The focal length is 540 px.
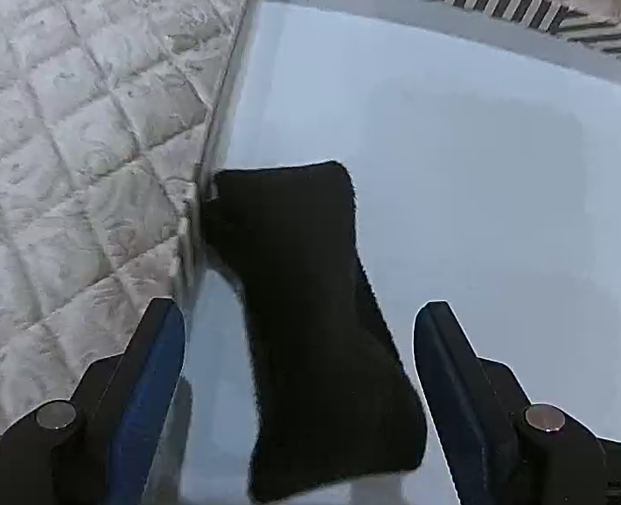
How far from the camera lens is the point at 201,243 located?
0.573ft

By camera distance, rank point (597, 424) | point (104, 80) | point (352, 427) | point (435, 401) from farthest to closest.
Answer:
point (104, 80) > point (597, 424) > point (352, 427) > point (435, 401)

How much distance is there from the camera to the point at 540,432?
77 mm

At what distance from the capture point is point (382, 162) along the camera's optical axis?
21.1 cm

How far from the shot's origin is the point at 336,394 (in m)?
0.145

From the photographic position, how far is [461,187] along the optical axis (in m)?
0.213

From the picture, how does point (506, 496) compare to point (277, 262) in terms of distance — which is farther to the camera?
point (277, 262)

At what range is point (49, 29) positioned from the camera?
0.220 meters

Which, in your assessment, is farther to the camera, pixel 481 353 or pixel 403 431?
pixel 481 353

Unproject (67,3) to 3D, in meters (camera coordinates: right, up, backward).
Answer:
(-0.121, 0.121, -0.227)

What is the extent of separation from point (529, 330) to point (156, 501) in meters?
0.146

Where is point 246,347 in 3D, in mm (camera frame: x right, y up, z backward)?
(-21, -32, -179)

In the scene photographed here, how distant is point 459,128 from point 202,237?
12.2cm

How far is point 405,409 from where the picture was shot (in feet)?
0.504

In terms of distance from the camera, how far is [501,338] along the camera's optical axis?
0.629ft

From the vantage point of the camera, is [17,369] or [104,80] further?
[104,80]

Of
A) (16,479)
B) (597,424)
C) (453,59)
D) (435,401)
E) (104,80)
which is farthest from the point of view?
(453,59)

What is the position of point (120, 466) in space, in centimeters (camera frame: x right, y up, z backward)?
(-2.9, -3.4, -7.5)

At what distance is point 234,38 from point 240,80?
2.7 cm

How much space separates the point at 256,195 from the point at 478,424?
102 mm

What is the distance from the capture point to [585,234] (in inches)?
8.41

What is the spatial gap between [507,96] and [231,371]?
0.174 metres
